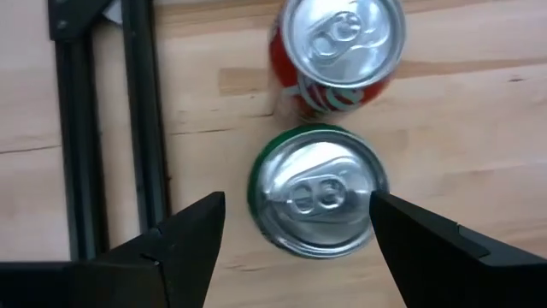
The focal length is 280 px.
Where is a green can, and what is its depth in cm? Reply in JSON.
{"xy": [316, 192], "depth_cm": 11.1}
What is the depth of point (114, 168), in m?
0.233
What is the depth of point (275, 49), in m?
0.126
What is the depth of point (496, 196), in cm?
24.2
